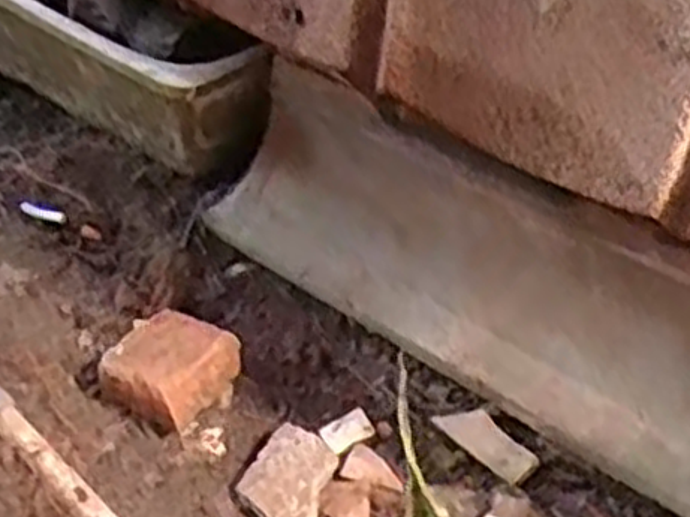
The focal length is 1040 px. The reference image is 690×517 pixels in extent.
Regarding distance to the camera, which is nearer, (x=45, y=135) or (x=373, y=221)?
(x=373, y=221)

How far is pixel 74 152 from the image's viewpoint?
1.104 meters

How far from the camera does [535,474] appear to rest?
31.15 inches

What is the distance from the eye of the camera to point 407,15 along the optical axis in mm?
567

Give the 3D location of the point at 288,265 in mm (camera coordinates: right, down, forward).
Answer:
(-52, 7, 953)

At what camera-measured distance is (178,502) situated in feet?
2.602

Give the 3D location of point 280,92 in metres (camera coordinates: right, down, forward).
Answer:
(-0.055, -0.142, 0.895)

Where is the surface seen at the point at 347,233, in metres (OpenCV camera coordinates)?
(0.003, -0.022, 0.910)

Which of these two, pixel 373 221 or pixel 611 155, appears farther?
pixel 373 221

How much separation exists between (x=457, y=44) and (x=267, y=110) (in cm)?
42.0

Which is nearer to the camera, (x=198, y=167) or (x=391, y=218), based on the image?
(x=391, y=218)

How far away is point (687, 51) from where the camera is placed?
483 millimetres

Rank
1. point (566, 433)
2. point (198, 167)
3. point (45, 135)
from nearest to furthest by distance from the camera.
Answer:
point (566, 433) → point (198, 167) → point (45, 135)

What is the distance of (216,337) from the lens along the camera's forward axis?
0.850m

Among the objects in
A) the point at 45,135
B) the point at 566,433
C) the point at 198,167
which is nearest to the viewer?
the point at 566,433

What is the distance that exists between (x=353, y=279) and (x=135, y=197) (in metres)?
0.264

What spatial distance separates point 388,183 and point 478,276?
0.111 m

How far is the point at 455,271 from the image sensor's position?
0.836 metres

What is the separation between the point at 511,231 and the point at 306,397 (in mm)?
233

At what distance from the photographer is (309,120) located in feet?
2.916

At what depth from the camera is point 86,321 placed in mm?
939

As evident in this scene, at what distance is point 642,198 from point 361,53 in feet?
0.630

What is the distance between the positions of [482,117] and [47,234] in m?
0.586
